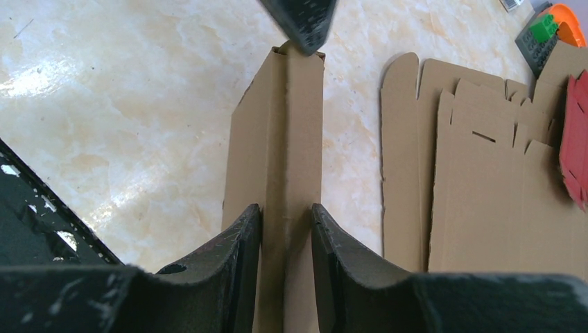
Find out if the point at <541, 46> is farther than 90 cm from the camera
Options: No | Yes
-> No
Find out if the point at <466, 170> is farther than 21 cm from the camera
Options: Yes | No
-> Yes
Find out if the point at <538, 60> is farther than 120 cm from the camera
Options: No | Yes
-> No
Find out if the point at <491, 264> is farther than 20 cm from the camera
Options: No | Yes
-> Yes
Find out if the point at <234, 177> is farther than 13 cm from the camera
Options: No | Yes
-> Yes
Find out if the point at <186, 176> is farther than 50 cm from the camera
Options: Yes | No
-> No
